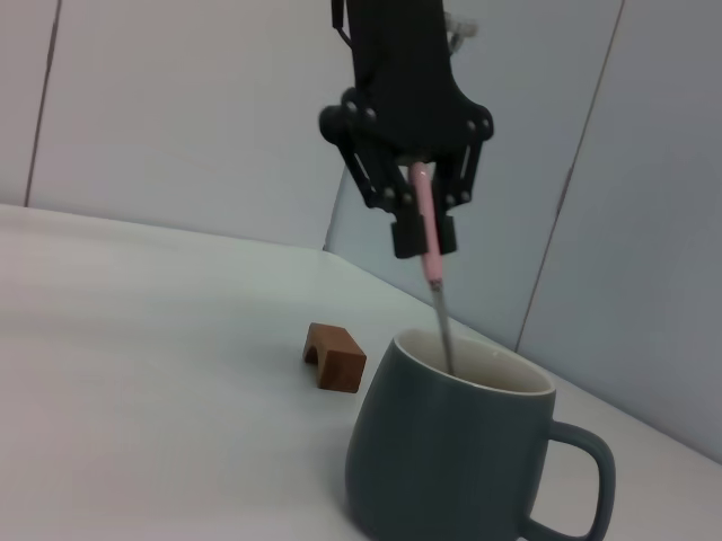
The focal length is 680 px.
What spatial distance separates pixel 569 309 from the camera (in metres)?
0.672

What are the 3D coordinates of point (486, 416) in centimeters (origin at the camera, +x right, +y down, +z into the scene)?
(4.9, 6.0, 28.2)

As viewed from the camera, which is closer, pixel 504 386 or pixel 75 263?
pixel 504 386

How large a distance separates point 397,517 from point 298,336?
294 millimetres

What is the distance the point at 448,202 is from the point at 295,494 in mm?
167

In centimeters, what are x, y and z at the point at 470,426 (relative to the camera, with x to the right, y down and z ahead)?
(4.2, 6.4, 28.3)

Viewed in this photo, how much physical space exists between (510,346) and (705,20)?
35.3 cm

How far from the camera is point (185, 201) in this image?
0.888 meters

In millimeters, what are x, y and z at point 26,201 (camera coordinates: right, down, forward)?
(-395, -82, 796)

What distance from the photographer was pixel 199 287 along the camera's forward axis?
64.0 cm

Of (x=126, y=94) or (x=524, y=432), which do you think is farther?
(x=126, y=94)

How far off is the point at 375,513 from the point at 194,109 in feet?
2.200

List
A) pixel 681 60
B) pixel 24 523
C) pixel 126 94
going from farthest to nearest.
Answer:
1. pixel 126 94
2. pixel 681 60
3. pixel 24 523

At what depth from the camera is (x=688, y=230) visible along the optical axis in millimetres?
583

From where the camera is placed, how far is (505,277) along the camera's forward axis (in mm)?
738

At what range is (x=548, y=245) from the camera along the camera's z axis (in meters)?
0.696

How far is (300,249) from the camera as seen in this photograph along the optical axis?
976 mm

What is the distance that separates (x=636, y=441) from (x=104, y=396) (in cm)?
40.1

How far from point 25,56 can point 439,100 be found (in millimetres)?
602

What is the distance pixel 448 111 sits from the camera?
1.106 feet

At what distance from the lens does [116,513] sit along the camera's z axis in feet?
0.926

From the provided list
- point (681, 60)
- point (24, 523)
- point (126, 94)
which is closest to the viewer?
point (24, 523)

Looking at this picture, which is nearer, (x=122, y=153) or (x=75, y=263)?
(x=75, y=263)
